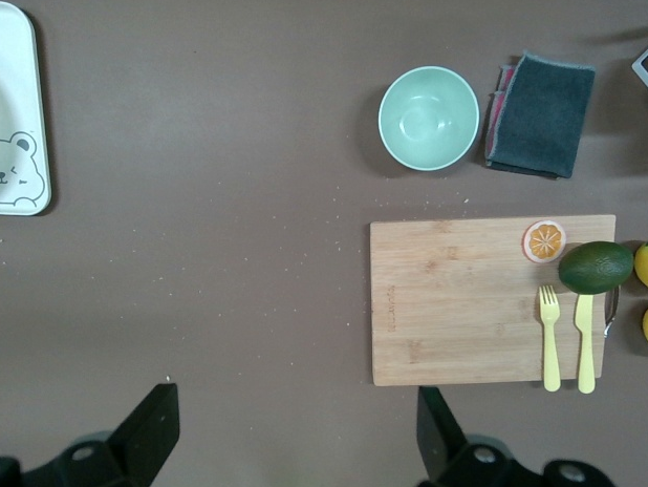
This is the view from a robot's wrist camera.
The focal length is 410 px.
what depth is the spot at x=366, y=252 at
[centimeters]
56.7

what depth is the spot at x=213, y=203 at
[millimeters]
561

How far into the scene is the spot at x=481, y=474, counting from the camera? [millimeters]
96

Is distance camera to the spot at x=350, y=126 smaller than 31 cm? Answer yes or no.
no

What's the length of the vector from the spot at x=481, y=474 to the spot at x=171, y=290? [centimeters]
55.3

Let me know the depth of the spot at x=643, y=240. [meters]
0.552

